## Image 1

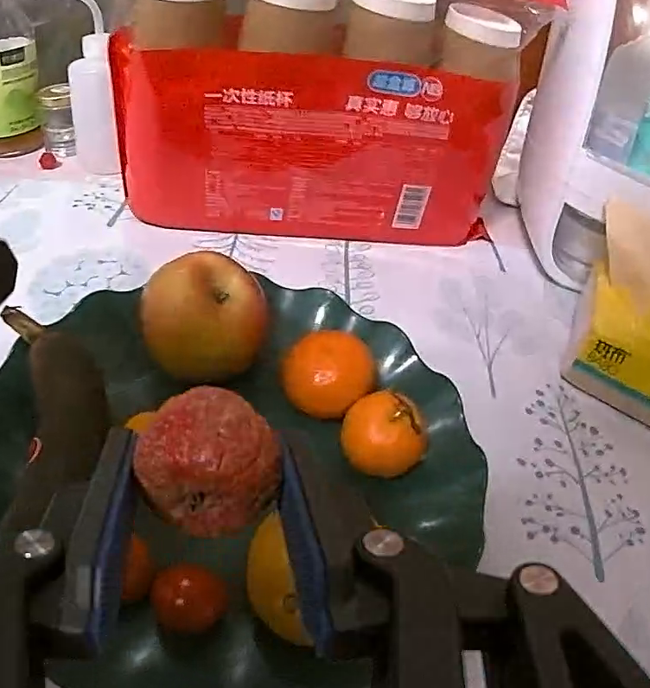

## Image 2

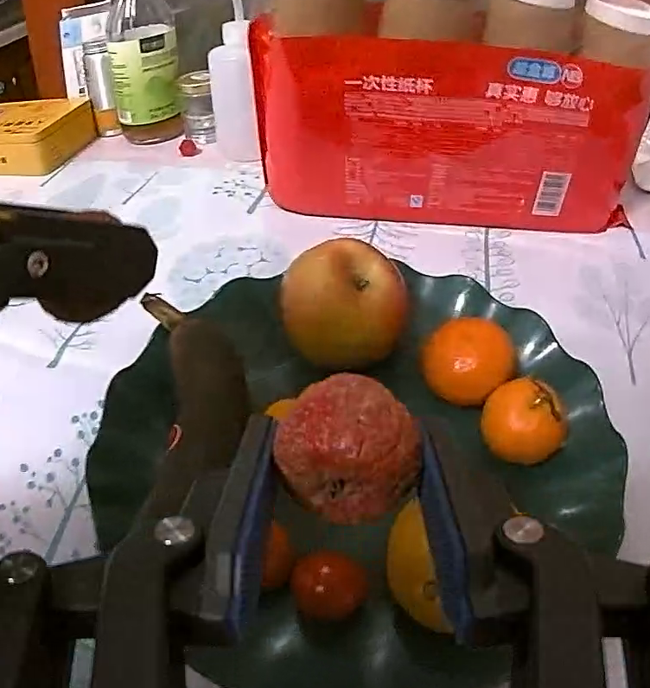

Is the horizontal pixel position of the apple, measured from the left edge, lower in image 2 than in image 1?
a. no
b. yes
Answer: a.
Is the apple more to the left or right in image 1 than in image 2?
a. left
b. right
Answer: a.
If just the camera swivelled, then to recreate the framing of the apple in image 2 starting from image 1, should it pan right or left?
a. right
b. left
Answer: b.
